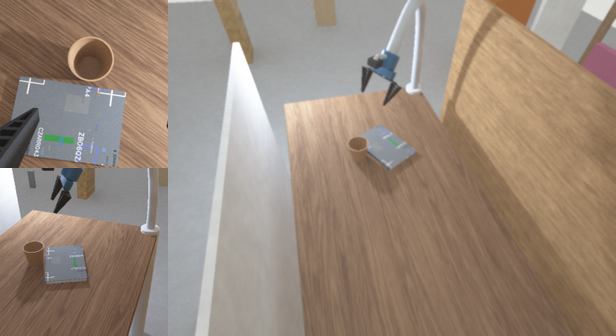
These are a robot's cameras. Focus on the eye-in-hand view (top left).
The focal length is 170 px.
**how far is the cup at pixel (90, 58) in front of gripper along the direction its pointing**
266 mm

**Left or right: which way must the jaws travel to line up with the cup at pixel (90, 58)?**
Left

